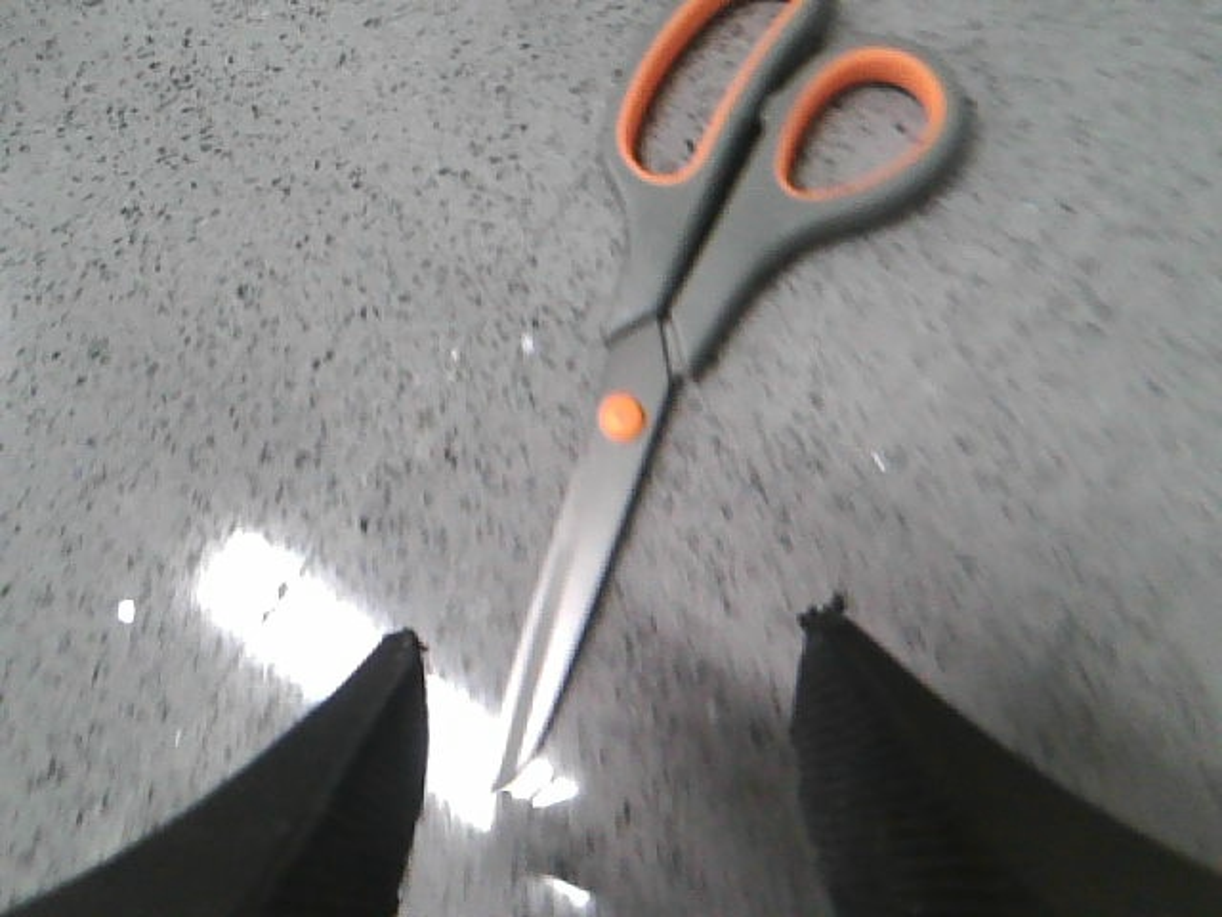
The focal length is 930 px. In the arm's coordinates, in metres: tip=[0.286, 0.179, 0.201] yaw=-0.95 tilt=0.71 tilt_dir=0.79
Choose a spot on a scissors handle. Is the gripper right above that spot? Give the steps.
Scissors handle: pixel (770, 218)
Spot straight below the gripper: (682, 721)
Offset right in the picture ≈ 0.027 m
Offset up in the picture ≈ 0.107 m
Picture right, in the arm's axes = (cos(yaw), sin(yaw)) = (cos(-0.95), sin(-0.95)) = (0.582, -0.813)
Picture up, in the arm's axes = (-sin(yaw), cos(yaw)) = (0.813, 0.582)
Move = offset right × picture right + offset up × picture up = 0.027 × (0.582, -0.813) + 0.107 × (0.813, 0.582) = (0.103, 0.040) m
Target = tip + move = (0.286, 0.179) + (0.103, 0.040) = (0.389, 0.219) m
Length of the move = √(0.103² + 0.040²) = 0.110 m
Lined up (within 0.02 m)? 0.110 ≥ 0.02, so no
